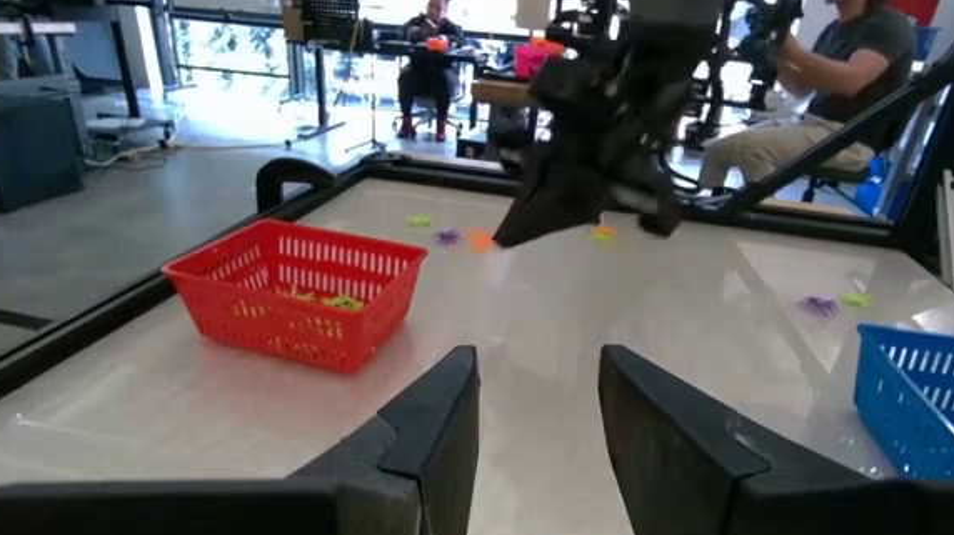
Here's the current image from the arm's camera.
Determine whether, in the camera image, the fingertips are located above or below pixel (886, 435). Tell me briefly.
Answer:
In the camera image, the fingertips are above pixel (886, 435).
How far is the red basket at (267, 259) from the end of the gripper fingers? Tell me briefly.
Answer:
Something like 380 millimeters.
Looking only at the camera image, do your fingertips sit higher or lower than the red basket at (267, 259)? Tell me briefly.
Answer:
In the camera image, the fingertips appear lower than the red basket at (267, 259).
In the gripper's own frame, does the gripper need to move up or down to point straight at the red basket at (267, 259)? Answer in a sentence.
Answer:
You'd move down.
